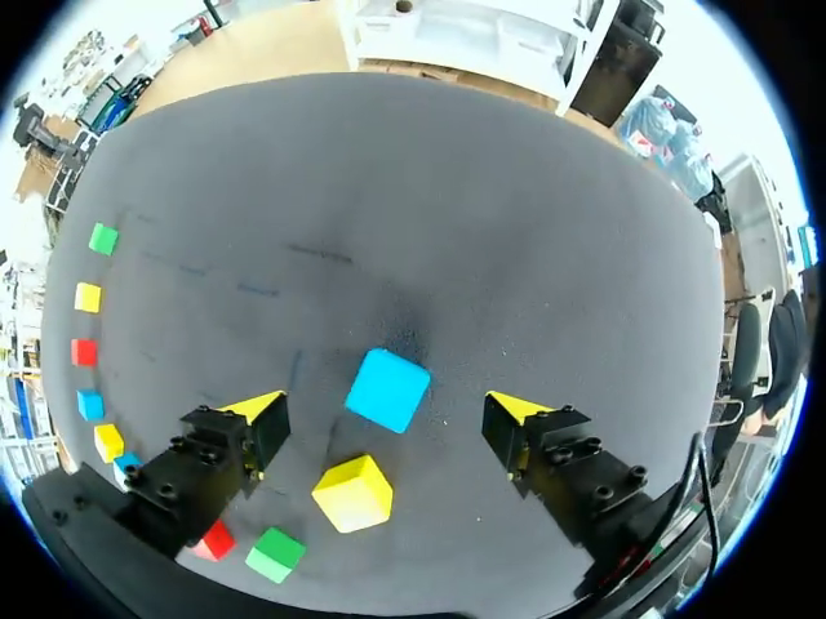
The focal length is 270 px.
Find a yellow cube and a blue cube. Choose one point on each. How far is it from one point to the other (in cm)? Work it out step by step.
Yellow cube: at (354, 493), depth ≈ 10.6 cm
Blue cube: at (389, 390), depth ≈ 11.5 cm
Gap across the image ≈ 5.6 cm
Depth gap = 11.5 − 10.6 = 0.9 cm
Distance = √(gap across the image² + depth gap²) = √(5.6² + 0.9²) = 5.7 cm
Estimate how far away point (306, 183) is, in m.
0.17
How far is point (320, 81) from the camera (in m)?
0.19
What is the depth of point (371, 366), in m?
0.12
